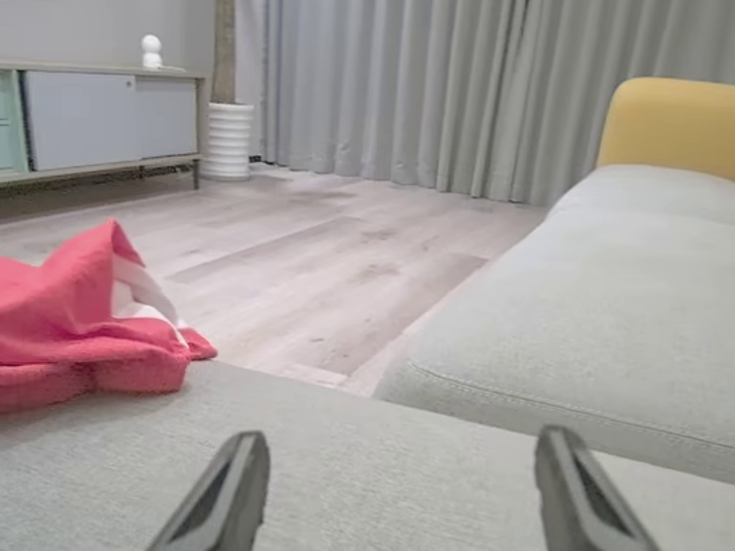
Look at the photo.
Input: i need the depth for the spot at 645,242
I need it in feet.
Output: 3.5ft.
Input: From the camera, how far is the spot at 711,497 (feet)?
Output: 1.2ft.
Input: Relative to the camera, is the spot at 550,324 nearer than the spot at 137,72? Answer yes or no.
Output: Yes.
Input: Say the depth of the spot at 505,134. I need it in feet.
Output: 12.0ft.
Input: how about the spot at 314,45, is it farther than 28ft from the camera
Answer yes or no.
Output: No.
Input: Compute the depth of the spot at 100,153 in camera coordinates. I need it in feet.
Output: 8.6ft.
Input: how far is the spot at 100,153 from the spot at 550,324 in real life
I need it in feet.
Output: 7.6ft.
